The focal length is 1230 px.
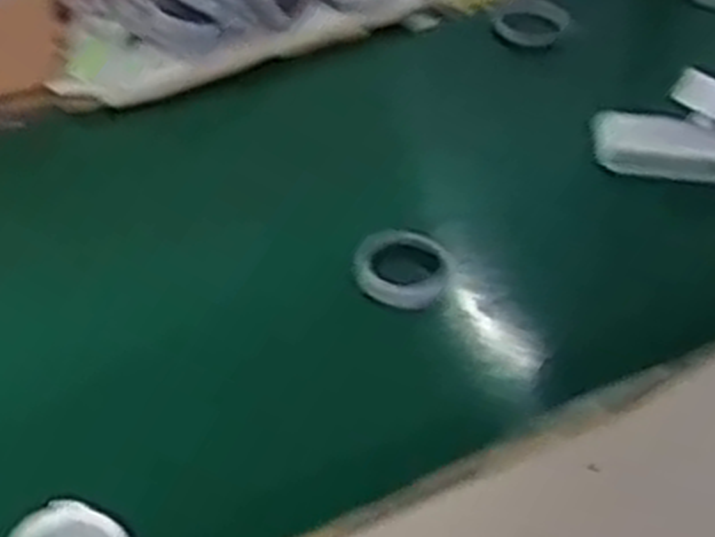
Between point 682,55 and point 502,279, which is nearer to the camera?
point 502,279

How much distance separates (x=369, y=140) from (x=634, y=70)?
0.243m

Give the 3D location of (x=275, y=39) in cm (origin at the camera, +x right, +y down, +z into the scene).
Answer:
(-6.2, -17.3, 92.8)

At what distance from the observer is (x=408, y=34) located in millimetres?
980

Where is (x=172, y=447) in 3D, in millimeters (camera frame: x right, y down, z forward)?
(-120, 116, 794)

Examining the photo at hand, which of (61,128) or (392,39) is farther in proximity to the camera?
(392,39)

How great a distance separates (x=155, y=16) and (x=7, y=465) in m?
0.335

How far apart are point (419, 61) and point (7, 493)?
1.506ft

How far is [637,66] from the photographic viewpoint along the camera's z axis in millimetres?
1040

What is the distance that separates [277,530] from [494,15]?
1.501 ft

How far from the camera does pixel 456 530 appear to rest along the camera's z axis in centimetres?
60.5

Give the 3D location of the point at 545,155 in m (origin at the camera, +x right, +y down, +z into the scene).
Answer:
(0.150, -0.091, 1.006)

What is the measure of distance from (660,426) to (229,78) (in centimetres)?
42.0

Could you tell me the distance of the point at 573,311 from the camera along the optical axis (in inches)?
36.82

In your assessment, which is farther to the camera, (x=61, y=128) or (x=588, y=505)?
(x=61, y=128)

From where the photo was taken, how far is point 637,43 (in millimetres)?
1040

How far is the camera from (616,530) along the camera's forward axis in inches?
24.32

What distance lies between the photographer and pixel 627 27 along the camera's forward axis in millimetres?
1044

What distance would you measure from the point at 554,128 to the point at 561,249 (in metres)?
0.126

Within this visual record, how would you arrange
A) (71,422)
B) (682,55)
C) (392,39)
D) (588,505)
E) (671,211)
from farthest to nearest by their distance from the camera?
1. (682,55)
2. (392,39)
3. (671,211)
4. (71,422)
5. (588,505)

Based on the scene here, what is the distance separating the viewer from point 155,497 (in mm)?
797

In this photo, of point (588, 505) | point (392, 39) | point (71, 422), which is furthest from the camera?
point (392, 39)

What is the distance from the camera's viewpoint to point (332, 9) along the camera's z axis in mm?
961
